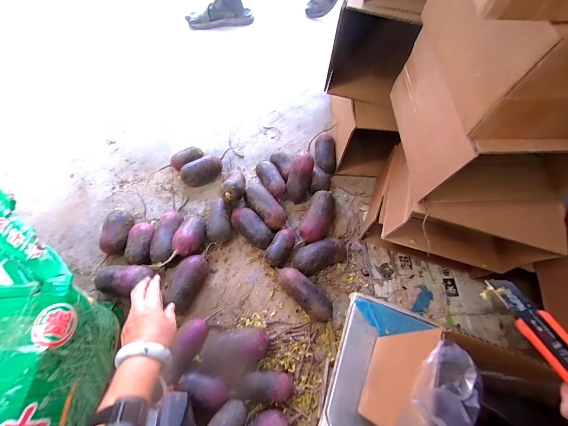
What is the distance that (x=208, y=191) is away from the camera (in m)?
0.760

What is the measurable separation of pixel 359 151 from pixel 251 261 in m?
0.494

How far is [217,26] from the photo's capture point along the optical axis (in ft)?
3.696

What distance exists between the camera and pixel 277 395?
501 mm

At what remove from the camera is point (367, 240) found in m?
0.699

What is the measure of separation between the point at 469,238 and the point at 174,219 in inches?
25.77

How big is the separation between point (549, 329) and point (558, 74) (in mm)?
235

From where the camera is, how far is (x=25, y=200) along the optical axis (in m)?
0.716

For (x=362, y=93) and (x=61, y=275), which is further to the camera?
(x=362, y=93)

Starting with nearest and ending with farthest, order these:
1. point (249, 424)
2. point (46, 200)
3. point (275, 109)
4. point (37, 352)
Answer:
point (37, 352) < point (249, 424) < point (46, 200) < point (275, 109)

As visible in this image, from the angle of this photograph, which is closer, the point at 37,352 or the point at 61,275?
the point at 37,352

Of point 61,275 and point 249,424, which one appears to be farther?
point 249,424

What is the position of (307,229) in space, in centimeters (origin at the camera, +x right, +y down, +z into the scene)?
(5.7, 4.0, 64.3)

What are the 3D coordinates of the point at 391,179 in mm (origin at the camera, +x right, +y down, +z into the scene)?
(251, -77, 626)

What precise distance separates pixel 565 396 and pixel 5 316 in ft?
2.208

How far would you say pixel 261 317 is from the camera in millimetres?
597

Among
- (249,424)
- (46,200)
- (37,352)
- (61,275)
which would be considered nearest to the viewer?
(37,352)

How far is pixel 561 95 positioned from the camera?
0.892 ft

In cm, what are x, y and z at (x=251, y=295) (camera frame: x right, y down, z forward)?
(-7.5, 19.1, 61.9)

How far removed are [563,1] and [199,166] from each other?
2.235 feet

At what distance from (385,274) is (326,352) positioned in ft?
0.756

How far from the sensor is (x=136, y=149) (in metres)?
0.813

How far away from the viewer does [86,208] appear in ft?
2.320
